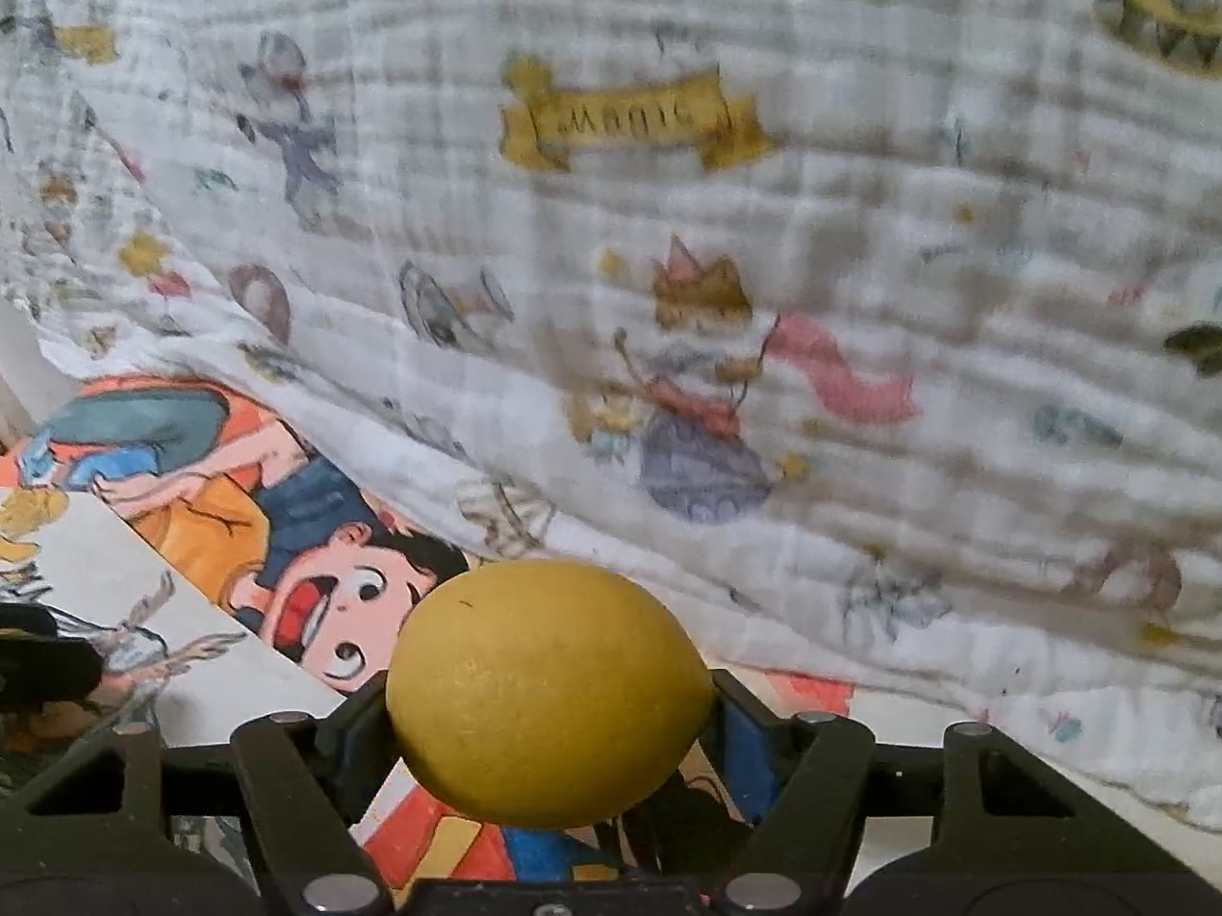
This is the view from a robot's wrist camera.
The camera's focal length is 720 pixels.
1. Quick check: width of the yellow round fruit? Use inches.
2.0 inches
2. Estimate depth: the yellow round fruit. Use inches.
4.3 inches
